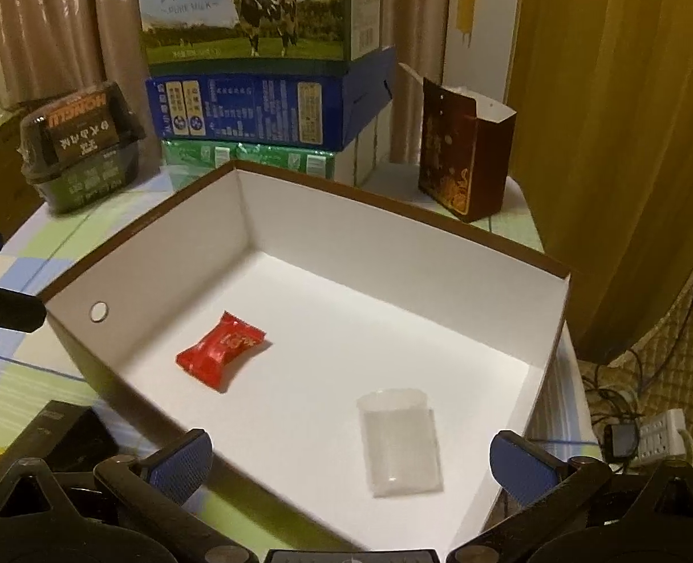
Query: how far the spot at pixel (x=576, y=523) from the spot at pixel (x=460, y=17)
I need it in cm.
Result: Looks like 102.8 centimetres.
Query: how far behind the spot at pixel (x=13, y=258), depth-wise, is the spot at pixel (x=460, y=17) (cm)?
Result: 30.9 centimetres.
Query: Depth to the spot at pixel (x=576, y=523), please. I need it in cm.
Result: About 6.2 centimetres from the camera.
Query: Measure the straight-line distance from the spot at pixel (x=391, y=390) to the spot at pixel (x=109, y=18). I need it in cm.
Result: I'd say 163.6 centimetres.
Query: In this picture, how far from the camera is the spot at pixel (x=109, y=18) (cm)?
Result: Depth: 117.6 centimetres.
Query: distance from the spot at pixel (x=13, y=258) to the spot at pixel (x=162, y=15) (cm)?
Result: They're about 41.6 centimetres apart.
